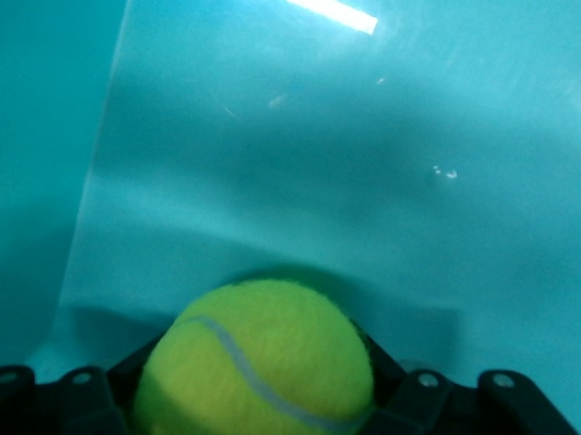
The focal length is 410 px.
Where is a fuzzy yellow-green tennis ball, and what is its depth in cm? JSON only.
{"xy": [262, 357], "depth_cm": 10.0}
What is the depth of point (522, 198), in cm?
13.7
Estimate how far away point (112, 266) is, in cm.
14.5
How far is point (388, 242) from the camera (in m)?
0.142
